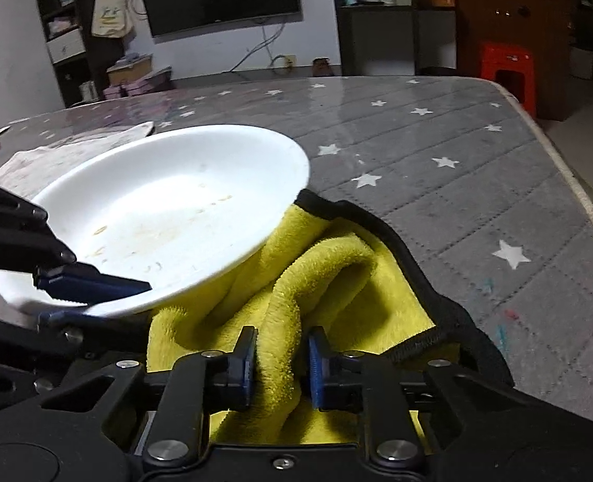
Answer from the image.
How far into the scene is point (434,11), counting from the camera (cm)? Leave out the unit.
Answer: 179.9
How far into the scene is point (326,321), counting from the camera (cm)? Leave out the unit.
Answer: 14.9
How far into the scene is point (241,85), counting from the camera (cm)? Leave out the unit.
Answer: 61.2
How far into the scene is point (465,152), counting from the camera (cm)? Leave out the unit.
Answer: 32.8
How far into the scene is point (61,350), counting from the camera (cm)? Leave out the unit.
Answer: 12.5
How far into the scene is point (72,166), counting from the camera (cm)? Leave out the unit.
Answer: 43.6
